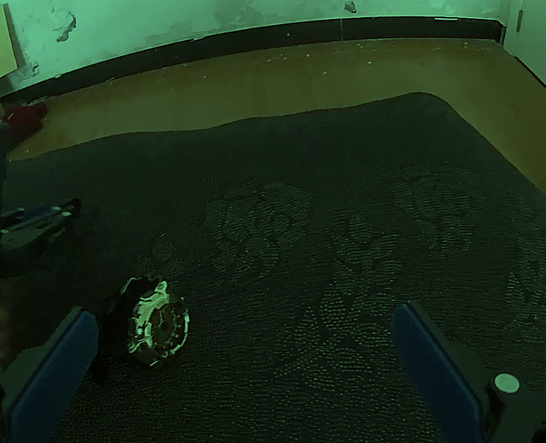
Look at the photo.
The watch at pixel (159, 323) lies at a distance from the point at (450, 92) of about 1272 mm.
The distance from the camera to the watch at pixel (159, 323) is 222 mm.
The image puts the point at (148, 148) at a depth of 387 mm.
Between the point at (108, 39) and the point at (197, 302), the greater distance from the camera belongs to the point at (108, 39).
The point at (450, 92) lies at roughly 1134 mm from the camera.
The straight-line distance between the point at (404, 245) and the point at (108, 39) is 1550 mm.
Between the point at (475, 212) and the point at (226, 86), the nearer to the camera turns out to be the point at (475, 212).
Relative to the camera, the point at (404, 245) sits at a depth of 274 mm.
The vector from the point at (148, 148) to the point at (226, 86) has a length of 988 mm.
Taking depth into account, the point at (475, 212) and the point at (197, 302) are 246 mm apart.
